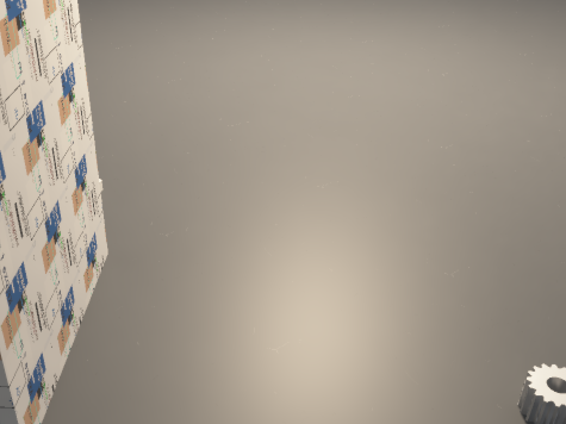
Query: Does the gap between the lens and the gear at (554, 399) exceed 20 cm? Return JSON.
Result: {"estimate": true}
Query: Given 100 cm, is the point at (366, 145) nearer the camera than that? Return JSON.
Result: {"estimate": true}
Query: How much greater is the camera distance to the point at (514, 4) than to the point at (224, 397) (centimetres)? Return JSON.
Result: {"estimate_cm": 83.2}
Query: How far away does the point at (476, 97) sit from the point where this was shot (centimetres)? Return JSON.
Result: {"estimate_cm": 83.5}
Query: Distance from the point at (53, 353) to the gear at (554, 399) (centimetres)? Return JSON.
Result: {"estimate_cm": 28.9}
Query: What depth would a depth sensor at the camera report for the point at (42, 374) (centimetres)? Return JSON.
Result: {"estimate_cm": 37.0}
